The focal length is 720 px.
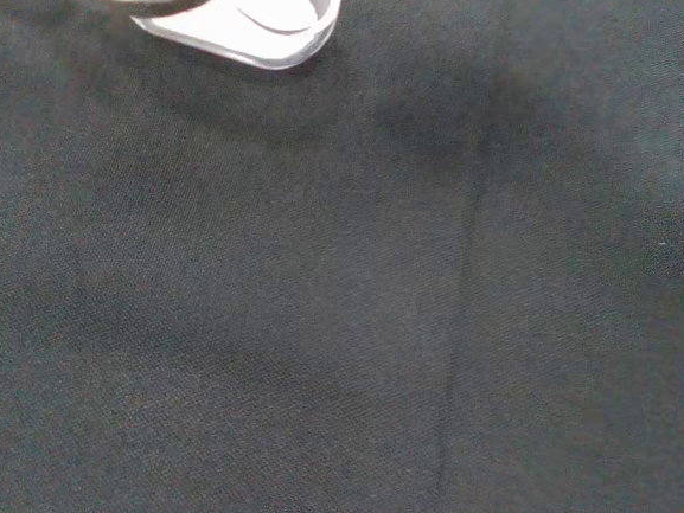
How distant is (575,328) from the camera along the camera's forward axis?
17.1 cm

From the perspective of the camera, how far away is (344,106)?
190mm

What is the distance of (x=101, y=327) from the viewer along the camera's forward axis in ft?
0.526

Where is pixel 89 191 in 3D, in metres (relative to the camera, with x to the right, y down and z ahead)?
(-0.060, -0.016, 0.174)

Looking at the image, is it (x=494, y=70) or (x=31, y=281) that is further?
(x=494, y=70)

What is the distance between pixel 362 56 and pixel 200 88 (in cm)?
4.4

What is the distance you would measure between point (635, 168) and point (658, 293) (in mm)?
35

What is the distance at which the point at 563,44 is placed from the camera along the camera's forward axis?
205 mm

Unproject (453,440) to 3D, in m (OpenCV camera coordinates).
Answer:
(0.024, 0.040, 0.158)

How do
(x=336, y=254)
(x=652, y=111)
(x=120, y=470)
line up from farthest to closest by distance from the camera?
(x=652, y=111)
(x=336, y=254)
(x=120, y=470)

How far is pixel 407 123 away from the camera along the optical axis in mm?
190

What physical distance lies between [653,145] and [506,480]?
99 millimetres

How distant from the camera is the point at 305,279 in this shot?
0.557ft

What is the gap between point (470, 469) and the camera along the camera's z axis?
0.156 metres

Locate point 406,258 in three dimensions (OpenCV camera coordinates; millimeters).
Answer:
(15, 1, 174)

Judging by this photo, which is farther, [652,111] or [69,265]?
[652,111]

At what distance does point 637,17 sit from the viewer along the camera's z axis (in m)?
0.212

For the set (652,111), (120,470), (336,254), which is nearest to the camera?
(120,470)

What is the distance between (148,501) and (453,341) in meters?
0.074

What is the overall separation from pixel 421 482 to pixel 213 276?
0.065 meters

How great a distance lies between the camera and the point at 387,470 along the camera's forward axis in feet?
0.505

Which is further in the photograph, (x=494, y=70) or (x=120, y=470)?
(x=494, y=70)

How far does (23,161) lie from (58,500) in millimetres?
80
